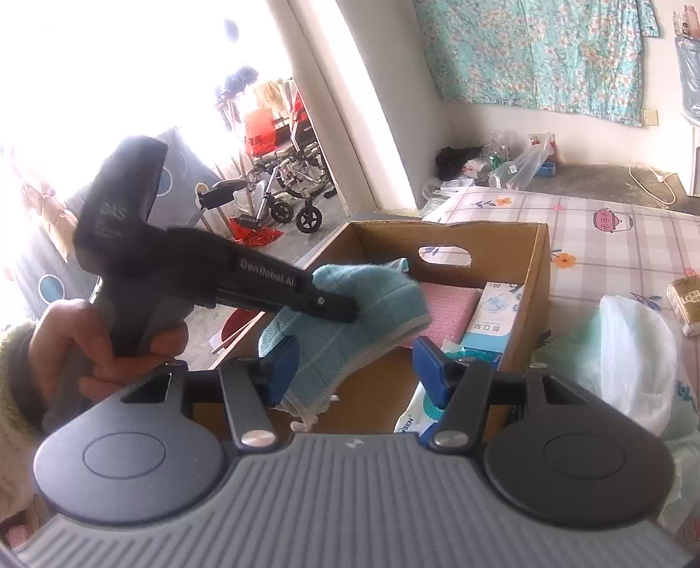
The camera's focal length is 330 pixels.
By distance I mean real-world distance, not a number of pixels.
Distance (pixel (339, 469), pixel (292, 191))	6.9 feet.
nearest to cam (pixel (339, 469)|pixel (569, 325))	Pixel (339, 469).
distance camera to pixel (527, 243)	1.1 feet.
lens-to-pixel (292, 191) distance	6.7 feet.
depth reading for pixel (493, 70)	4.7 feet.
pixel (230, 88) observed depth	6.4 feet.
estimated depth of pixel (158, 127)	6.4 feet.
